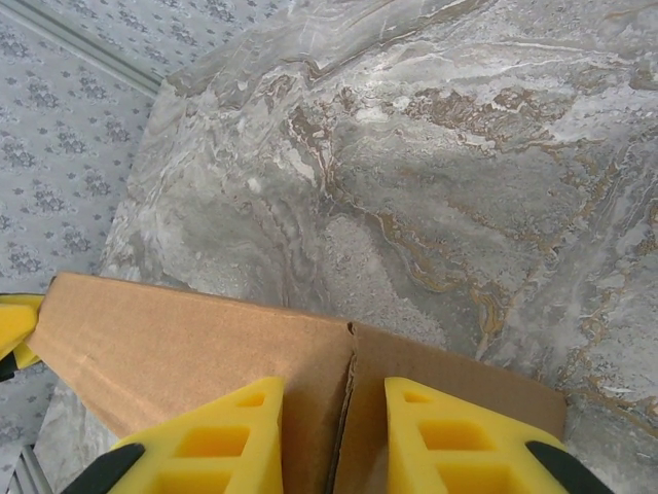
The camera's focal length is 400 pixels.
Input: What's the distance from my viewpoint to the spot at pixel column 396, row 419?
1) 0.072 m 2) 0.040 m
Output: 1) 0.072 m
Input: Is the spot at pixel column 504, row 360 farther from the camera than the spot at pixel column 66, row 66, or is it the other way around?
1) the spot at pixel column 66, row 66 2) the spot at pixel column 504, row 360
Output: 1) the spot at pixel column 66, row 66
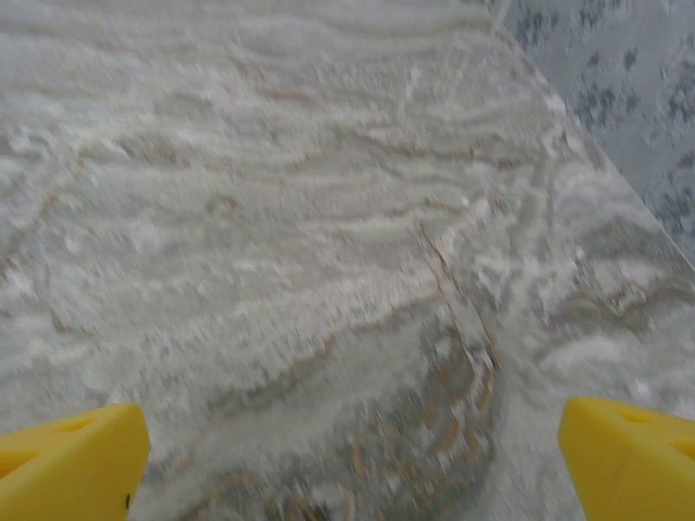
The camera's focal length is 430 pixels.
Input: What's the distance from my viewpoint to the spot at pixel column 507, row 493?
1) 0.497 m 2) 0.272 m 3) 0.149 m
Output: 3) 0.149 m
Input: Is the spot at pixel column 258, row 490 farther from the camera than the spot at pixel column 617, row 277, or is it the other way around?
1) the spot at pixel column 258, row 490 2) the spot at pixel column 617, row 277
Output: 2) the spot at pixel column 617, row 277
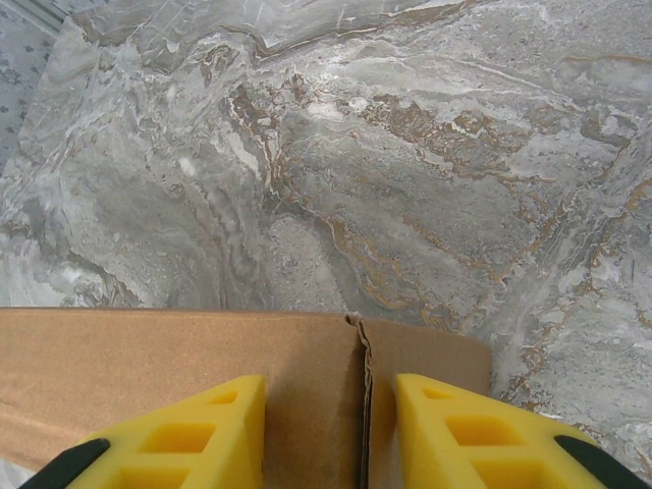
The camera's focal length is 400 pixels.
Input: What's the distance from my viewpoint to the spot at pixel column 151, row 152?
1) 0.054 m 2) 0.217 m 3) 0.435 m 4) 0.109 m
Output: 3) 0.435 m
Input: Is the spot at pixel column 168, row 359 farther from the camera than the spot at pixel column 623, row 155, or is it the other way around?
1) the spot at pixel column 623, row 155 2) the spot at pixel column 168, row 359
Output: 1) the spot at pixel column 623, row 155
